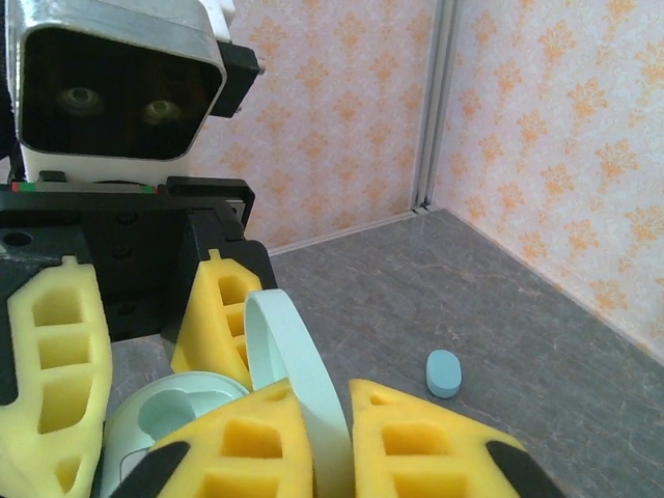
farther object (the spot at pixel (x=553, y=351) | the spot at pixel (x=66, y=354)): The spot at pixel (x=553, y=351).
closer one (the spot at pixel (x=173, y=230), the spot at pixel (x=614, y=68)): The spot at pixel (x=173, y=230).
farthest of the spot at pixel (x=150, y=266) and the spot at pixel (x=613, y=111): The spot at pixel (x=613, y=111).
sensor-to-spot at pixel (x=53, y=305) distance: 4.1 inches.
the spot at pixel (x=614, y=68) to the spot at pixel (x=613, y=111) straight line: 2.1 inches.
